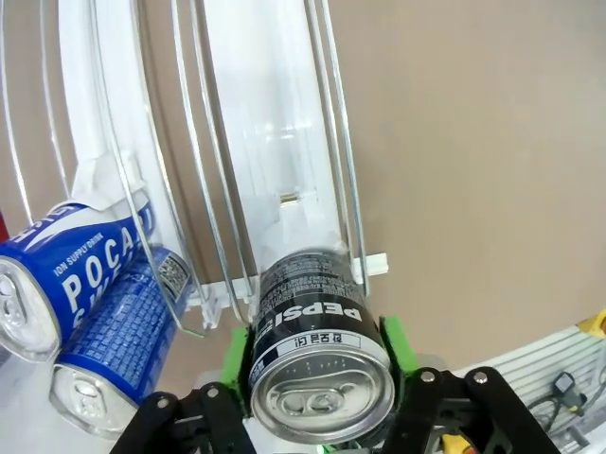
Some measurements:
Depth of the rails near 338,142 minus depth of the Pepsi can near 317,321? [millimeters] About 113 mm.
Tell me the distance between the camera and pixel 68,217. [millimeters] About 145 mm.
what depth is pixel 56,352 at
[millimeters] About 113 mm.
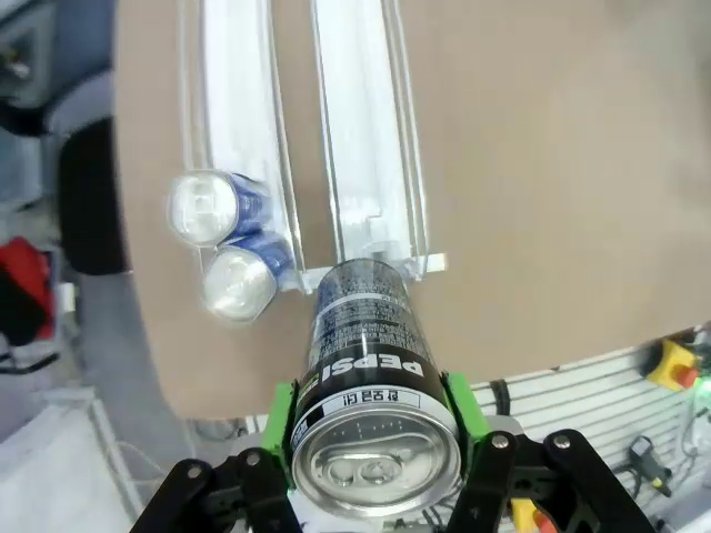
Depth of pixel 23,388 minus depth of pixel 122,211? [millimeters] About 964 mm.
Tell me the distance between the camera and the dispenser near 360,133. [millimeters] About 369 mm.
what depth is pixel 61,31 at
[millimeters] About 1053 mm.
